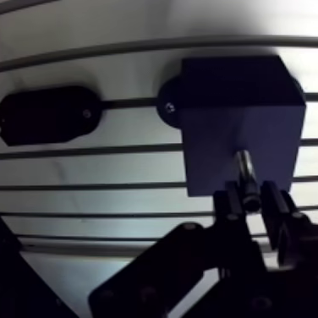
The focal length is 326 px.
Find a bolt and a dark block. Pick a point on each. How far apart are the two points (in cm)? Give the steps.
Bolt: at (246, 172), depth ≈ 18.3 cm
Dark block: at (238, 114), depth ≈ 18.5 cm
Difference in the image plane ≈ 3.3 cm
Depth difference = 18.5 - 18.3 = 0.2 cm
Distance = √(difference in the image plane² + depth difference²) = √(3.3² + 0.2²) = 3.3 cm
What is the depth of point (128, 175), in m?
0.319
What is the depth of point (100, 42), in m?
0.222
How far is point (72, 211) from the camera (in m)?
0.362
